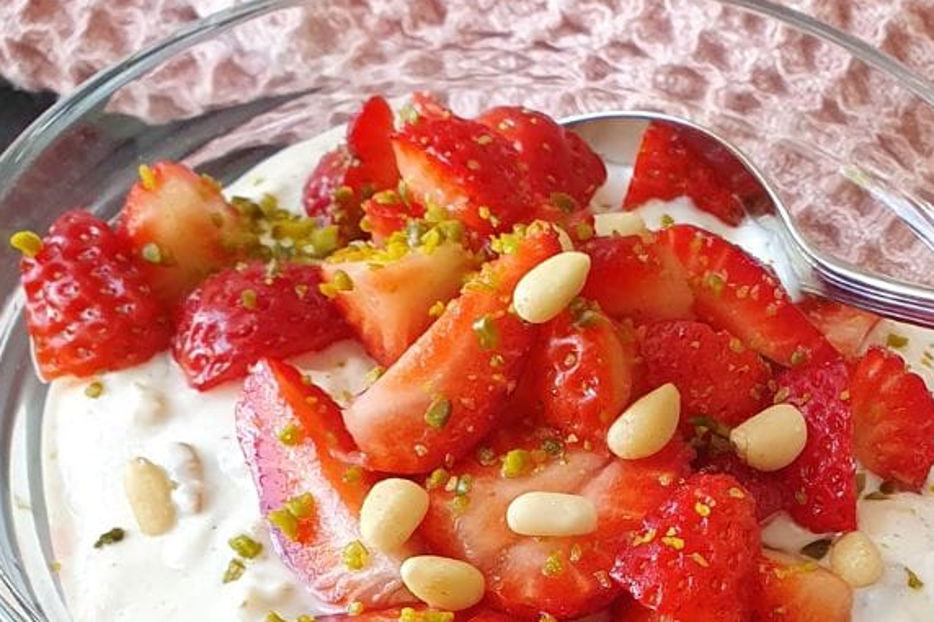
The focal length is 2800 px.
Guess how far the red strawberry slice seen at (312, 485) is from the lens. roughly 32.0 centimetres
